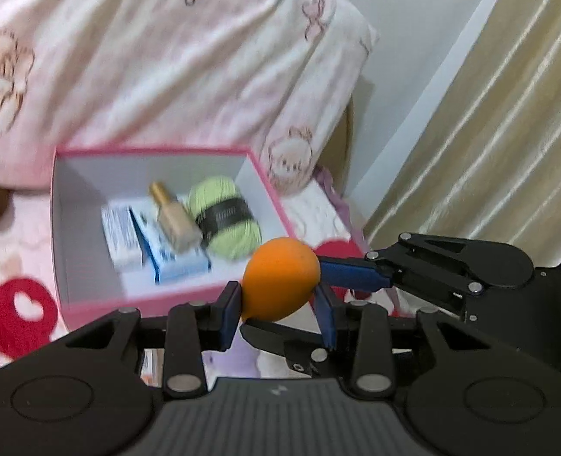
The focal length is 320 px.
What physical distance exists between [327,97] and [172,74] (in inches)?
10.40

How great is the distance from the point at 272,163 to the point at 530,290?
451mm

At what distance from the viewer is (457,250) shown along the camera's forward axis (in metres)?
0.171

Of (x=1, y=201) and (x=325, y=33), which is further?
(x=325, y=33)

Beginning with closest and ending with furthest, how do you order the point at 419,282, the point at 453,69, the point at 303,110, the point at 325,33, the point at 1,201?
the point at 419,282, the point at 1,201, the point at 325,33, the point at 303,110, the point at 453,69

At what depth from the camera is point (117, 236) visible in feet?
1.256

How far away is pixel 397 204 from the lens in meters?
0.817

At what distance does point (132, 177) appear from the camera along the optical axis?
40.9 cm

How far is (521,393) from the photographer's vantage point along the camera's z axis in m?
0.046

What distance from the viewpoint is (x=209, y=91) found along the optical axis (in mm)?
412

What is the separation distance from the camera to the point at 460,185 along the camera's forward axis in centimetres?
72.8

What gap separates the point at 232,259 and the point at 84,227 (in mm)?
218

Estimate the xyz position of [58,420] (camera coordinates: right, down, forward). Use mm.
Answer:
(-41, 37, 41)

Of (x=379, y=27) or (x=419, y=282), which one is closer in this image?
(x=419, y=282)

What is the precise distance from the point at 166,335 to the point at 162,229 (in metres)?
0.363

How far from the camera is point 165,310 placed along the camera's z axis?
308 millimetres

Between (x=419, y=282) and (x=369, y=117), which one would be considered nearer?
(x=419, y=282)

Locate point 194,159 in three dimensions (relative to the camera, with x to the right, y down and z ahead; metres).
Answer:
(-0.121, -0.096, 0.437)

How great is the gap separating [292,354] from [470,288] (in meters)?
0.092

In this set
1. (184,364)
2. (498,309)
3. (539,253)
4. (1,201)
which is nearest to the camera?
(184,364)

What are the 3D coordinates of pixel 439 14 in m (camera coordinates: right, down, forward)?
(0.450, -0.591, 0.672)

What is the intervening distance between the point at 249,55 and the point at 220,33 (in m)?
0.056

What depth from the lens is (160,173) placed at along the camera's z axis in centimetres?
42.7
